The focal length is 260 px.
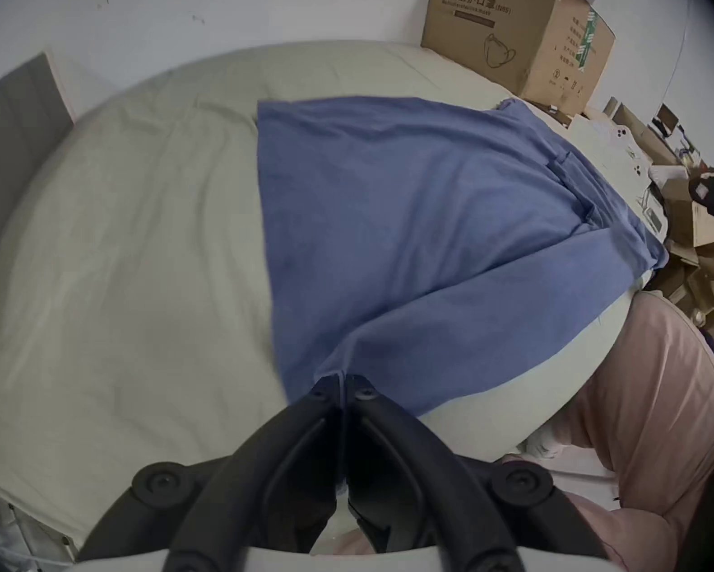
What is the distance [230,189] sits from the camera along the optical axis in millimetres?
225

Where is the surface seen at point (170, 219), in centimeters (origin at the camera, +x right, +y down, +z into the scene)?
(-18.3, -6.4, 20.3)

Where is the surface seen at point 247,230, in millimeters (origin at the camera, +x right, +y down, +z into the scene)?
(-94, -48, 204)

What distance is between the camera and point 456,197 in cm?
23.9

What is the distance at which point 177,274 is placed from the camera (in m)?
0.179

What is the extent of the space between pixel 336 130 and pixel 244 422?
1.019ft

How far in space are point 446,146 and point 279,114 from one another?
0.732ft

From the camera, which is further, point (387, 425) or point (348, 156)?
point (348, 156)

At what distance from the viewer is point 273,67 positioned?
441 millimetres

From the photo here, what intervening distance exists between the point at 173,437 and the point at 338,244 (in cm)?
19.2

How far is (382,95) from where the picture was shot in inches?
14.49

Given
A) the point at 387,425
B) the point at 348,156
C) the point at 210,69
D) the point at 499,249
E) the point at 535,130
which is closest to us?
the point at 387,425

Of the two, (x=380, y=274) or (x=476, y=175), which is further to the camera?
(x=476, y=175)

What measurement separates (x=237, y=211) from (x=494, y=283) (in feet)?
0.755

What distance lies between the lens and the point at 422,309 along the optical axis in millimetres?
169

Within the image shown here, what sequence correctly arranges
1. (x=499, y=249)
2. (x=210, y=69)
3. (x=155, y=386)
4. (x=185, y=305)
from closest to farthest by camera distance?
(x=155, y=386), (x=185, y=305), (x=499, y=249), (x=210, y=69)

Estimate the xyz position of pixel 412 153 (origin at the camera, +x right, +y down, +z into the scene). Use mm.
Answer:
(66, -152, 267)

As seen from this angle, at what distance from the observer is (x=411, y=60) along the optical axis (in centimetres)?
57.5

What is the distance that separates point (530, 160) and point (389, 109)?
0.223 meters

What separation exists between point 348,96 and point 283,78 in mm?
190

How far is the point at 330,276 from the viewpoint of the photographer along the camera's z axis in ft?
0.617

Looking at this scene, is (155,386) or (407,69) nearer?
(155,386)

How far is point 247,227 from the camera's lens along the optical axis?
205 mm
